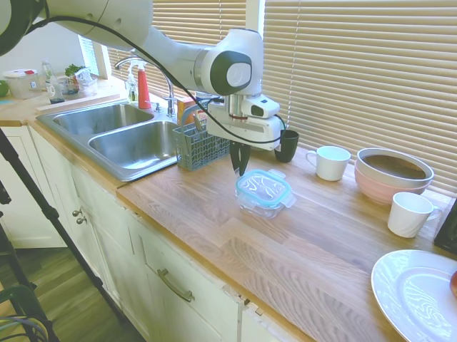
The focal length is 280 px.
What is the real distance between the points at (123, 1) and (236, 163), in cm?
46.2
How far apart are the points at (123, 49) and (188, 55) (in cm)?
17.1
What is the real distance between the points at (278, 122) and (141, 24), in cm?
35.9
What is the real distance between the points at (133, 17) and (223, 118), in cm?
36.2
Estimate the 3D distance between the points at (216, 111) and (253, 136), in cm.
11.8
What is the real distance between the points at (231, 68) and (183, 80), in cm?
11.9
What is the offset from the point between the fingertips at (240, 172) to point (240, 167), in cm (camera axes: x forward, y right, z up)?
-2.1, -0.1, 1.3
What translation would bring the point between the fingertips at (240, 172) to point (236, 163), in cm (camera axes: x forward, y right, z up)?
-1.7, -1.2, 2.3
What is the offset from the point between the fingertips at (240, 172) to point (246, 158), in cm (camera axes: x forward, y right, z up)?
-2.8, 1.4, 3.6
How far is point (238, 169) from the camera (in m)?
0.742
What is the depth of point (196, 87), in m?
0.582
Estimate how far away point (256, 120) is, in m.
0.631
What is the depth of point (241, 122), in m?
0.673
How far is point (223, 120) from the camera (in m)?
0.703
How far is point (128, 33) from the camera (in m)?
0.375
